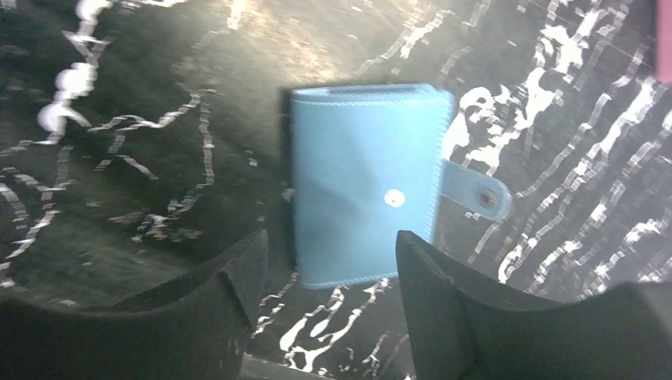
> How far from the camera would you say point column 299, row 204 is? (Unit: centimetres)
17.0
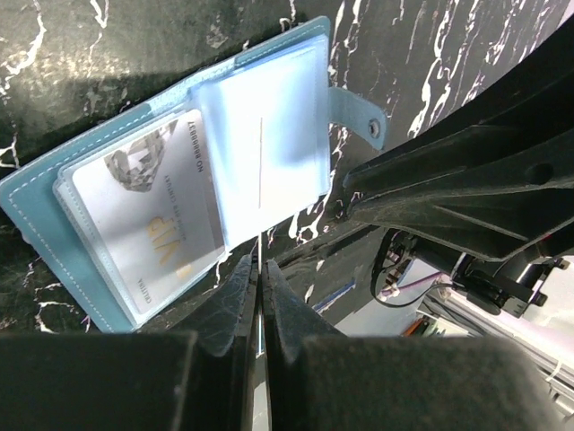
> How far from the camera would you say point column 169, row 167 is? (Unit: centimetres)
15.3
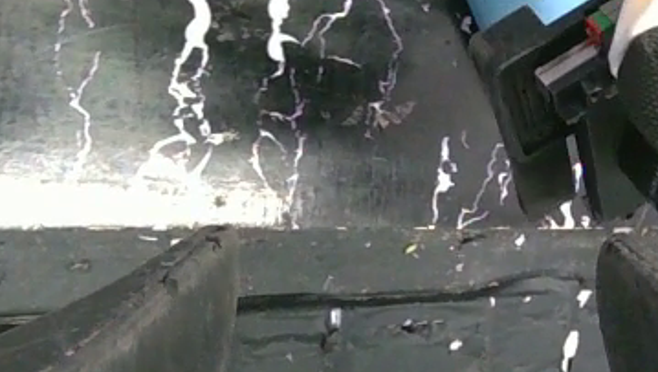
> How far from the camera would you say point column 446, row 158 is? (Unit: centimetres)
37.6
